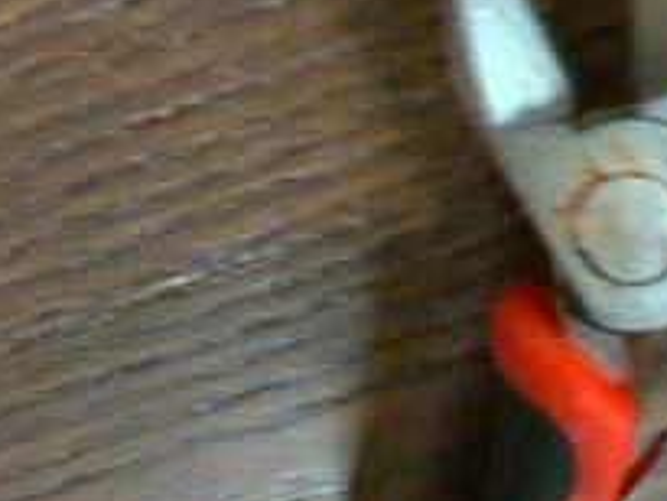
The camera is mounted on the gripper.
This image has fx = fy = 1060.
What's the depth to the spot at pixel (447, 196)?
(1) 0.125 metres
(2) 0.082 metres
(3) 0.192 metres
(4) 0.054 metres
2
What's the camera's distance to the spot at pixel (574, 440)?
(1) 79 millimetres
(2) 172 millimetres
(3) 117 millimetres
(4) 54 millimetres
1
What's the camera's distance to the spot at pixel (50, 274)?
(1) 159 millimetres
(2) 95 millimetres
2
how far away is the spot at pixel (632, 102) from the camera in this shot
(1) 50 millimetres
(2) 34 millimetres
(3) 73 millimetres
3
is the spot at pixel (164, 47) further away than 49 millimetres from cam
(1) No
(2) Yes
2
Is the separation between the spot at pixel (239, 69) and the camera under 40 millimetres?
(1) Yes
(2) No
2
